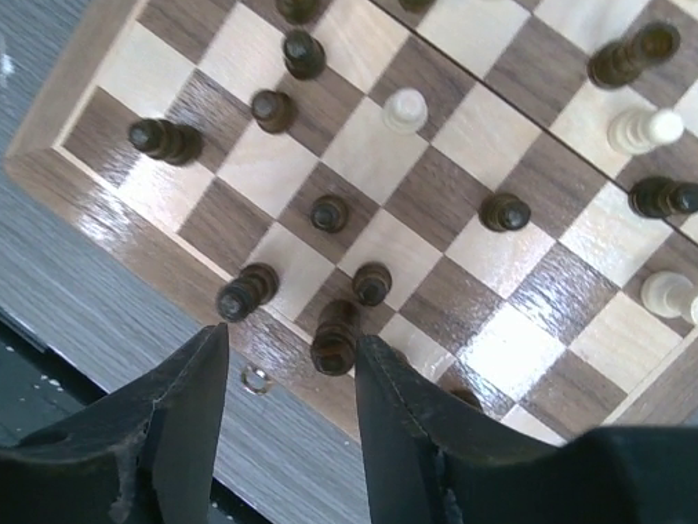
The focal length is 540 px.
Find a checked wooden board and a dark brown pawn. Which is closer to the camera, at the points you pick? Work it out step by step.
Checked wooden board: pixel (527, 317), depth ≈ 21.0 cm
Dark brown pawn: pixel (617, 65), depth ≈ 17.9 cm
Compare the depths: 17.9 < 21.0
Closer: dark brown pawn
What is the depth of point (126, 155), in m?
0.222
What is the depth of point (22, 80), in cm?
24.9
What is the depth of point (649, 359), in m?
0.207
